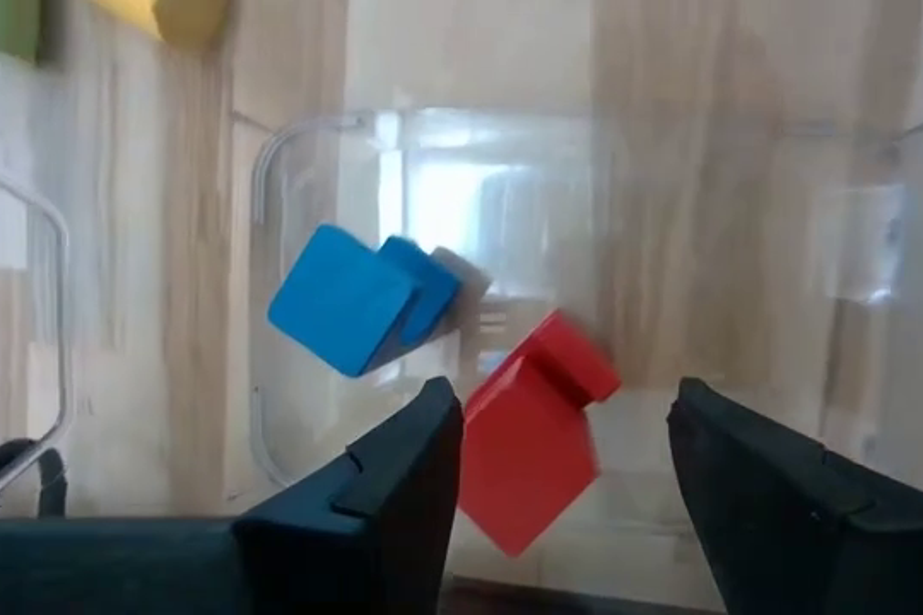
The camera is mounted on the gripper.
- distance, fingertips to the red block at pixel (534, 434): 4.5 centimetres
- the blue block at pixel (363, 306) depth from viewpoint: 13.8 centimetres
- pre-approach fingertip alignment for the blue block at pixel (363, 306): Left by 4.8 centimetres, then up by 1.0 centimetres
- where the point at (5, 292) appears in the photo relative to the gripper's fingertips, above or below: Above
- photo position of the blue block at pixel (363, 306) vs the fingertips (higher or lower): Higher
